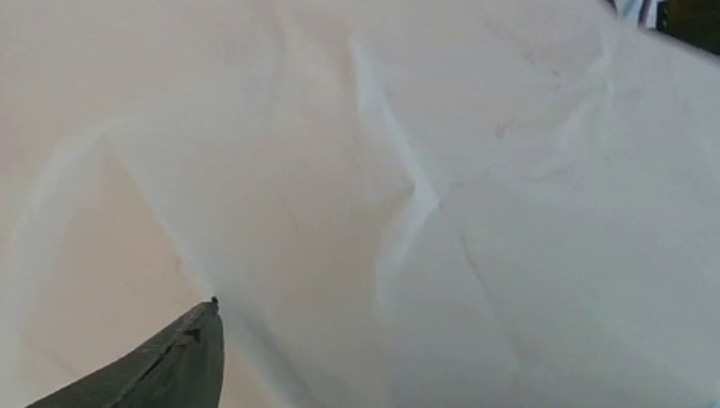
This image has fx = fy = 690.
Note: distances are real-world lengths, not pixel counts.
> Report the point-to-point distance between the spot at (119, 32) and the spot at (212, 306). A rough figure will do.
Approx. 12 cm
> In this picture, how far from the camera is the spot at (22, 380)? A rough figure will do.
Approx. 22 cm
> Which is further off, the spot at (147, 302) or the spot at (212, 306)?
The spot at (147, 302)
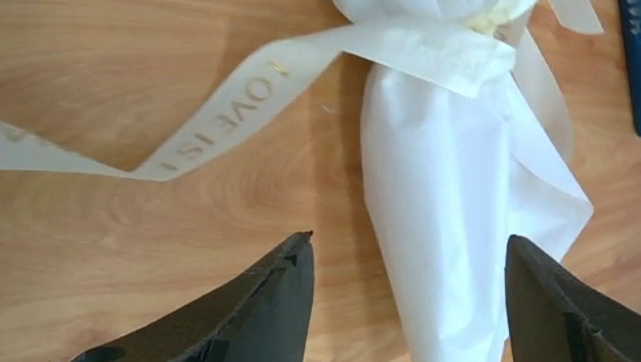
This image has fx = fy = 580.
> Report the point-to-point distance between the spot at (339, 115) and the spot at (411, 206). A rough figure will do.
Approx. 6 cm
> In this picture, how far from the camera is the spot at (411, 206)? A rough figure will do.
Approx. 23 cm
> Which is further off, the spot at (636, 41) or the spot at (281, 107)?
The spot at (636, 41)
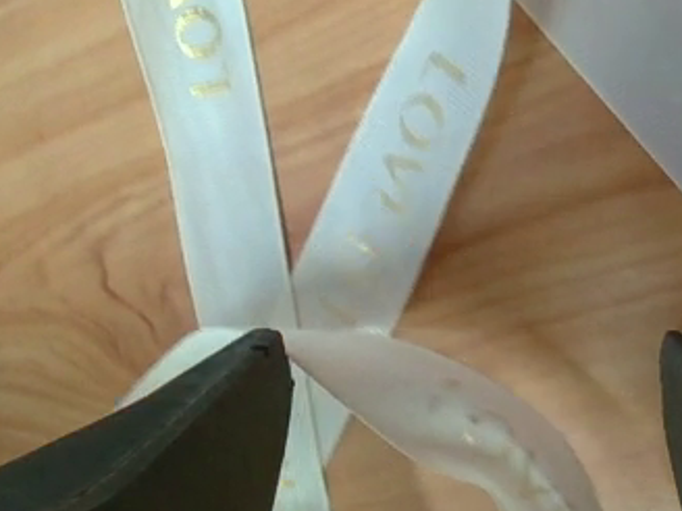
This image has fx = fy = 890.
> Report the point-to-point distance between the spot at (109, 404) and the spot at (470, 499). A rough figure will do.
Approx. 9 cm
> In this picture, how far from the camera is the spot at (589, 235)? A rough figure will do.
Approx. 15 cm
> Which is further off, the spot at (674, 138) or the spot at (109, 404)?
The spot at (109, 404)
